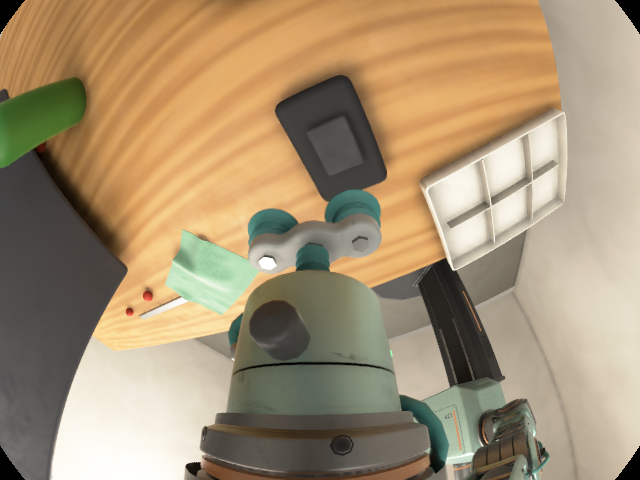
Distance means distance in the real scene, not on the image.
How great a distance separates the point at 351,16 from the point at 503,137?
0.254 meters

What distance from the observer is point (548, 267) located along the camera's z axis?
3.458 feet

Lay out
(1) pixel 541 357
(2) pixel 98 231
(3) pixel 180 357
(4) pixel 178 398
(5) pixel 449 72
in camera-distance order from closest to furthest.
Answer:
(5) pixel 449 72
(2) pixel 98 231
(1) pixel 541 357
(4) pixel 178 398
(3) pixel 180 357

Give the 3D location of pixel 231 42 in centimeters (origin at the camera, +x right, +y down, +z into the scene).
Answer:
(-9.8, -21.9, 17.4)

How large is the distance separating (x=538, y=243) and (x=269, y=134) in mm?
1882

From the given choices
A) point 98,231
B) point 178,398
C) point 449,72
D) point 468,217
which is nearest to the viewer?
point 449,72

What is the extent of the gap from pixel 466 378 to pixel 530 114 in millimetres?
873

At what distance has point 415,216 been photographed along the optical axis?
33.1cm

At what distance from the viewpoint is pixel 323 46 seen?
0.608 feet

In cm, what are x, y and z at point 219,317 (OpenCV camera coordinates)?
(-25.1, 19.3, 51.2)

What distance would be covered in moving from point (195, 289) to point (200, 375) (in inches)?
93.34

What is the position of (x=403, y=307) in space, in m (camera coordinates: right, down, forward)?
(0.697, 0.563, 1.772)

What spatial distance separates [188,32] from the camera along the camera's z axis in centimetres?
15.5

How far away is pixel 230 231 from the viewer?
1.127 ft

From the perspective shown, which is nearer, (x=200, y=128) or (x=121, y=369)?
(x=200, y=128)

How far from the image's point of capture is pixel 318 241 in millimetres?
110

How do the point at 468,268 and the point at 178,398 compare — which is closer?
the point at 468,268

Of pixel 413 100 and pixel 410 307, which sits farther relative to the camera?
pixel 410 307

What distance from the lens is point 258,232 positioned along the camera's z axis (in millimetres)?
119

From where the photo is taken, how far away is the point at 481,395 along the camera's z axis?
0.438 meters

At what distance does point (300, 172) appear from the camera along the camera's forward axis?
0.936 feet

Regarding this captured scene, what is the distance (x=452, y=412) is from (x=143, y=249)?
90.2 centimetres

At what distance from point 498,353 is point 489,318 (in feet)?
1.276
